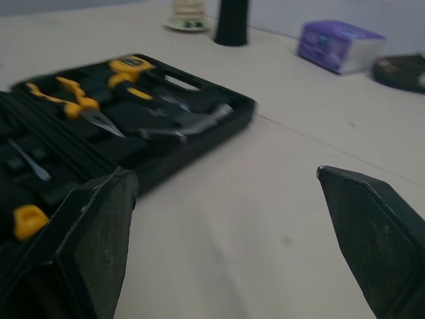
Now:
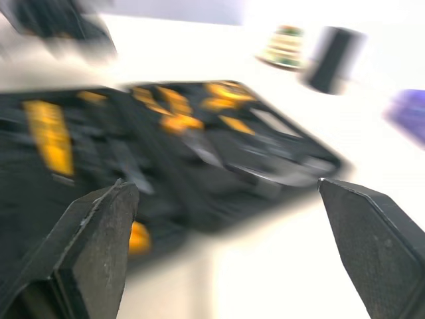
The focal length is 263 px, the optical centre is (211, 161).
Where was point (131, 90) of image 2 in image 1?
[13, 88]
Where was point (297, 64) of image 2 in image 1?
[203, 25]
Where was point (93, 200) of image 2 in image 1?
on the gripper
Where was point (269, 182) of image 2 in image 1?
[175, 137]
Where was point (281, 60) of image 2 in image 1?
[186, 26]
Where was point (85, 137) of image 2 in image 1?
out of view
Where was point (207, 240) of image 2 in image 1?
hidden
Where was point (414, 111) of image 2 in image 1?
[314, 43]
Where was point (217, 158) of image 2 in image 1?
[119, 129]
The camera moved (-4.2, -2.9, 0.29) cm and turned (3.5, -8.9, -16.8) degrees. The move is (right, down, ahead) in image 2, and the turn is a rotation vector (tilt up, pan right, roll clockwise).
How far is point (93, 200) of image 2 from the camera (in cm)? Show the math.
Match in image 1: it moves with the camera, so can't triangulate
Depth ≈ 7.5 cm
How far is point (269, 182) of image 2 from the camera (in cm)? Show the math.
Match in image 1: (175, 137)
Lens distortion: small
Without the rotation = (175, 137) rotated by (-3.5, 8.9, 16.8) degrees = (222, 150)
Parallax in x = 222 − 269 = -47 px
Pixels from centre = 222 − 211 = 11 px
Depth = (focal length × move right − pixels from centre × move ahead) ÷ parallax = (263 × (-4.2) − 11 × 0.29) ÷ (-47) = (-1104.6 − 3.19) ÷ (-47) = -1107.79 ÷ (-47) = 23.6 cm
